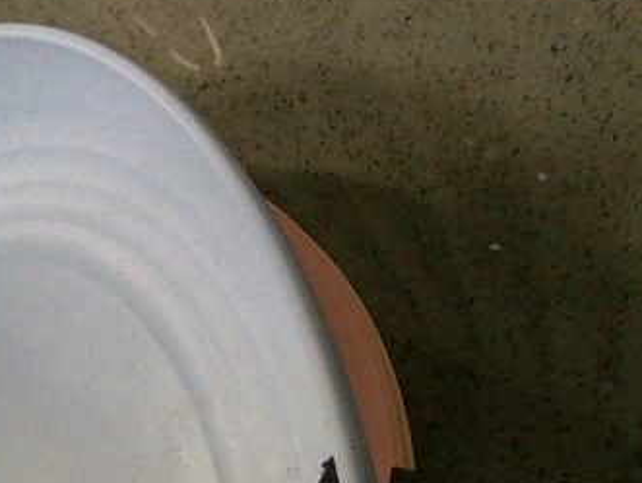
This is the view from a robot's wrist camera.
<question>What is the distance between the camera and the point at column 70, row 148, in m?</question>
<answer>about 0.15 m</answer>
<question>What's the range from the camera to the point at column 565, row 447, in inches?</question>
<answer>about 8 in</answer>
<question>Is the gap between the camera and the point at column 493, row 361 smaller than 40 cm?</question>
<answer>yes</answer>
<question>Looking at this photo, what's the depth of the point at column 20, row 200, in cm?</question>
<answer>about 17 cm</answer>
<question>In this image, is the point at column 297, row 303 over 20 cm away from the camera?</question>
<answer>no</answer>
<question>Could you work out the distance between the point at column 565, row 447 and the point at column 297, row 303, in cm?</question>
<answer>about 13 cm</answer>
